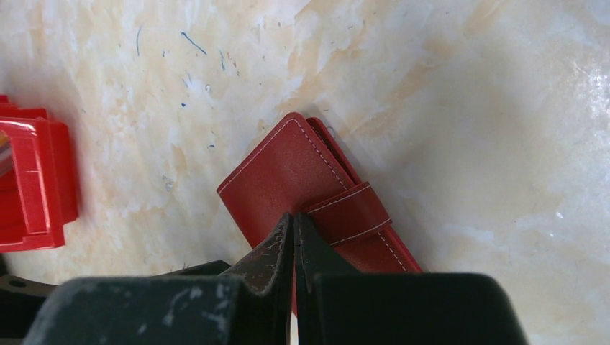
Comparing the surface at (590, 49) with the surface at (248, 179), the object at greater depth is the surface at (248, 179).
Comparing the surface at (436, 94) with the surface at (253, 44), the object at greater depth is the surface at (253, 44).
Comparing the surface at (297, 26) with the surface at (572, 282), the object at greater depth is the surface at (297, 26).
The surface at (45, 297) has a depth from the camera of 0.164 m.
